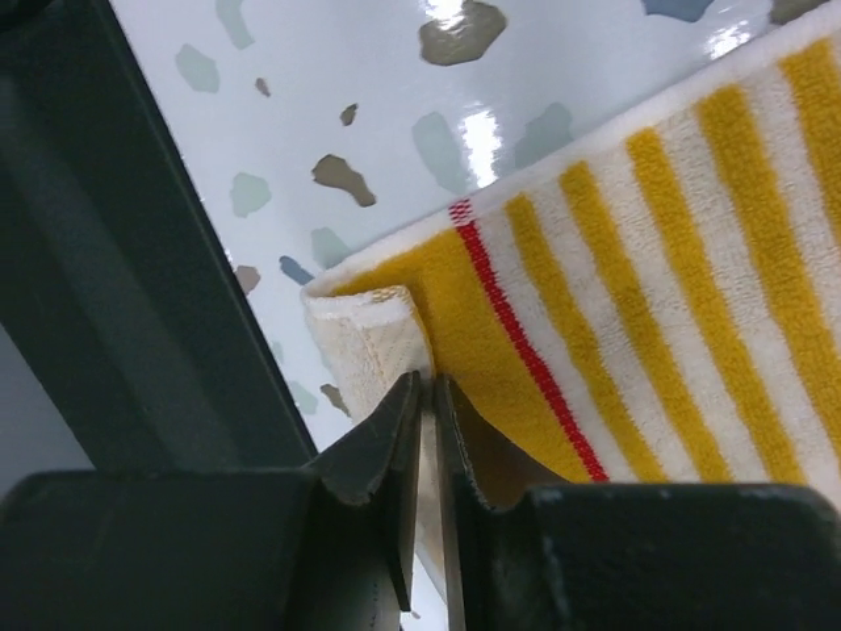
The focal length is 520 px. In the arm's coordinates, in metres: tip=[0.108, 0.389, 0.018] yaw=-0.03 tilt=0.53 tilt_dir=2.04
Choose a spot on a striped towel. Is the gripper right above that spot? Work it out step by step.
Striped towel: pixel (628, 301)
Where the gripper would land: (426, 385)
Error right in the image ~ 0.052 m
Error up in the image ~ 0.028 m
Image right, in the arm's axes = (cos(yaw), sin(yaw)) = (cos(-0.03), sin(-0.03)) = (1.000, -0.030)
Image up, in the arm's axes = (-sin(yaw), cos(yaw)) = (0.030, 1.000)
Move = error right * image right + error up * image up = 0.052 * (1.000, -0.030) + 0.028 * (0.030, 1.000) = (0.053, 0.026) m
Goal = tip + move = (0.108, 0.389) + (0.053, 0.026) = (0.161, 0.415) m
Length of the move = sqrt(0.053**2 + 0.026**2) = 0.059 m
Lined up (within 0.02 m)? 0.059 >= 0.02, so no
